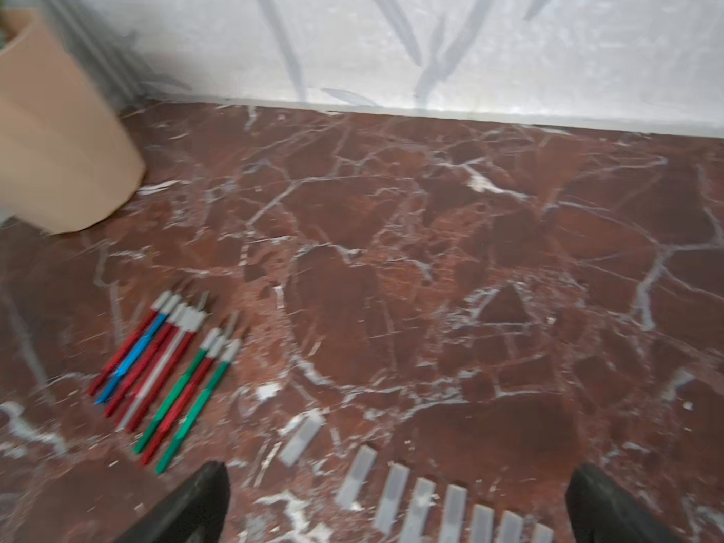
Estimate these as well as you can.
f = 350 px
Query: Along the gripper's forward direction, how far do the fingertips have left to the knives at column 164, row 374?
Result: Still 19.2 centimetres.
Query: Left or right of the gripper: the knives at column 164, row 374?
Result: The knives at column 164, row 374? left.
